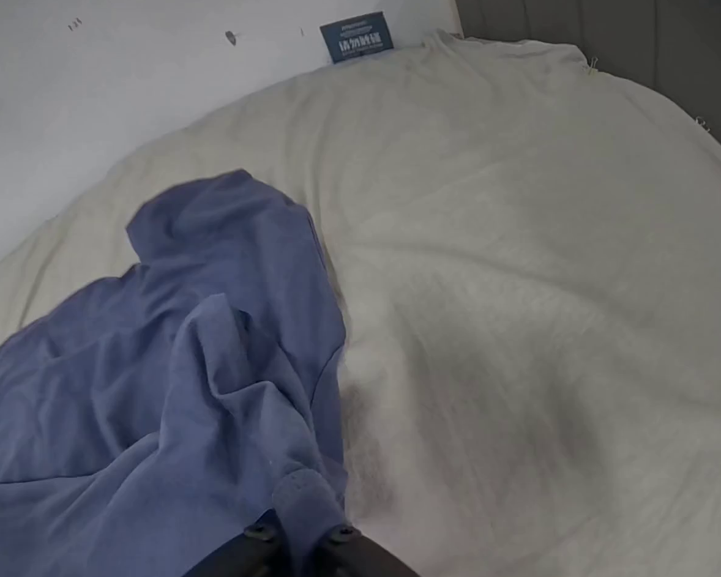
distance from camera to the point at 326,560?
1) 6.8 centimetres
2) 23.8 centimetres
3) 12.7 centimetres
1
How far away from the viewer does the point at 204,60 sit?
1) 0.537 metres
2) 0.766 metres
2
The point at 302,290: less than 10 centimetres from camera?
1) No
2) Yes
1
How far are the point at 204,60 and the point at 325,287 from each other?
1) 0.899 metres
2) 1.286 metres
1
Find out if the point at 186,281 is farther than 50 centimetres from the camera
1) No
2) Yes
1
